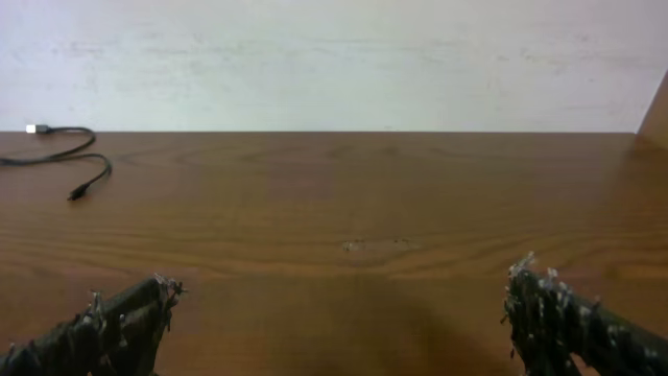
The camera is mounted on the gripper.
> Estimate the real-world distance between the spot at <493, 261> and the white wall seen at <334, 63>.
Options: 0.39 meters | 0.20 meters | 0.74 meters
0.39 meters
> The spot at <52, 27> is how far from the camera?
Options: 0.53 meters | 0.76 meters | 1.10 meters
0.53 meters
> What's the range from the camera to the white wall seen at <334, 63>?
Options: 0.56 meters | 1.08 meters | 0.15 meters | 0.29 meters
0.56 meters
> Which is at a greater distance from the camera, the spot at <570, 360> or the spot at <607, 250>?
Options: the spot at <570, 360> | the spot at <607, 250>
the spot at <607, 250>
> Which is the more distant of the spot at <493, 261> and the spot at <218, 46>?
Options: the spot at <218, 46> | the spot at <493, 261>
the spot at <218, 46>
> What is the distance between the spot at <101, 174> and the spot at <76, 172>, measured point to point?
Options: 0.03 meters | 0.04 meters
0.04 meters
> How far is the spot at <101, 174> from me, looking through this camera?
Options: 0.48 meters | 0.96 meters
0.48 meters
